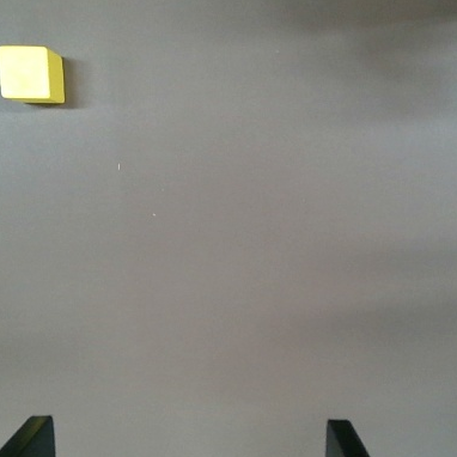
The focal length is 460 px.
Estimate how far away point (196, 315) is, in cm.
57.3
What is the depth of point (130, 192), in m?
0.537
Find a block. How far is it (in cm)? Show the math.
Position in the image: (31, 74)
Endpoints: (31, 46), (31, 103)
Size in the image = 103 - 46 = 57 px
Physical size ≈ 5.4 cm
Depth = focal length · physical size / size in the image = 460 · 5.4 / 57 = 43.6 cm
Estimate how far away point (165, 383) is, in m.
0.595
